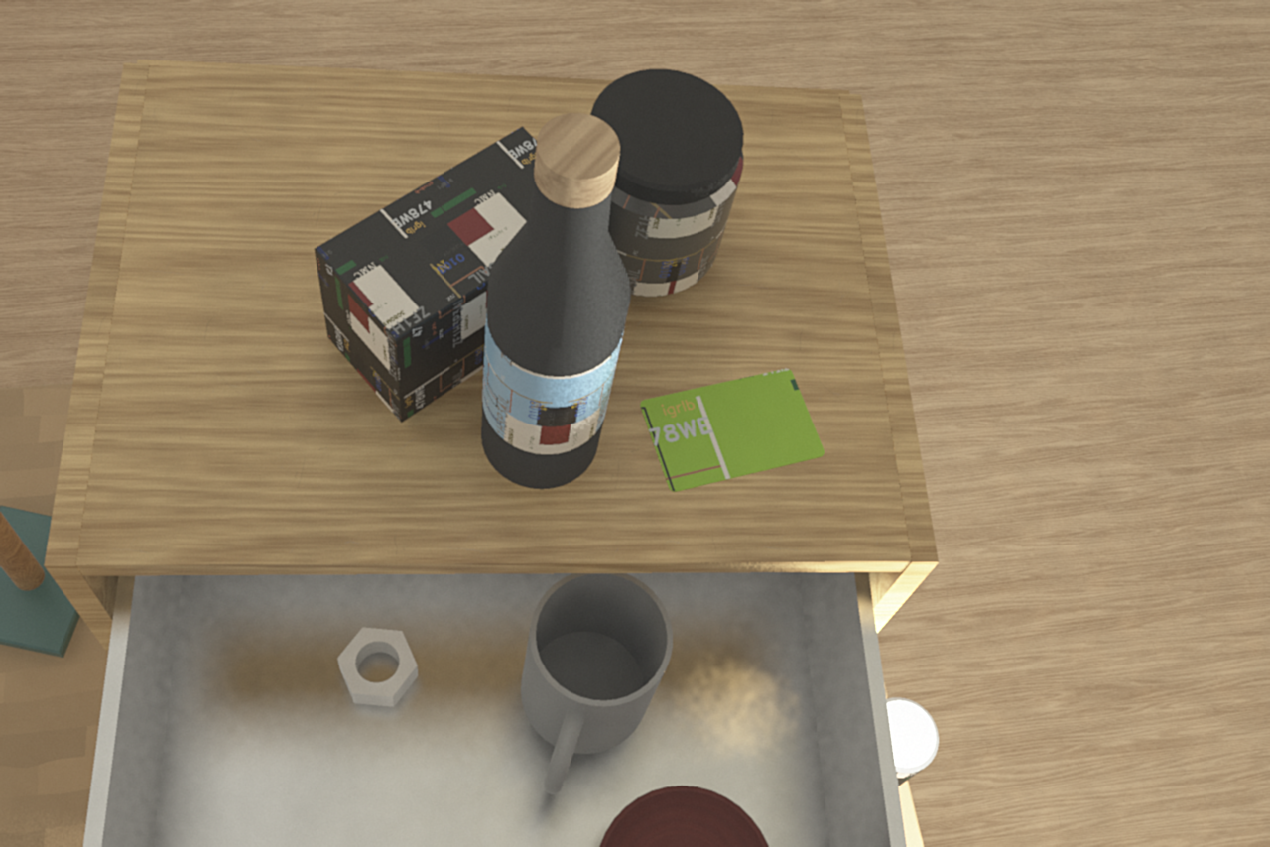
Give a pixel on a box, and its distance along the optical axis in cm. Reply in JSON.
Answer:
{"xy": [426, 276], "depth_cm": 62.5}

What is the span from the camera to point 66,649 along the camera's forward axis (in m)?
1.23

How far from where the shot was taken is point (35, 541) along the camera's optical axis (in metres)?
1.26

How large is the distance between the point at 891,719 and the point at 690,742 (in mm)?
446

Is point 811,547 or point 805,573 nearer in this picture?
point 811,547

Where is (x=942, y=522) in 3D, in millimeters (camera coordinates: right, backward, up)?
(545, -2387, -175)

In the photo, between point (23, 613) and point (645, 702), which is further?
point (23, 613)

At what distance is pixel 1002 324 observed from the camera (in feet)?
8.53

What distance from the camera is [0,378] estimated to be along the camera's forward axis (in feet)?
7.53

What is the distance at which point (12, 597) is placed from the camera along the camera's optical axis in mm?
1236

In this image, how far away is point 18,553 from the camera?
46.41 inches

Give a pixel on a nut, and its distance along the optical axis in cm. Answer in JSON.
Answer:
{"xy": [370, 646], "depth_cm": 76.5}

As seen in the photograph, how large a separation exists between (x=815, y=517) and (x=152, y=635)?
1.156 feet

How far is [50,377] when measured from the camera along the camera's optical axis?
7.565ft

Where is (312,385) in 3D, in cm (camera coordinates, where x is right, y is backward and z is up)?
(-16.4, -68.3, 1.9)

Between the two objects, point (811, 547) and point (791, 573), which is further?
point (791, 573)

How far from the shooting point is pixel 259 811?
0.73m

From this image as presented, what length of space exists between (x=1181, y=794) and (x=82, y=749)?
174.7 centimetres

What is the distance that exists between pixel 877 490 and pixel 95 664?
84.0cm
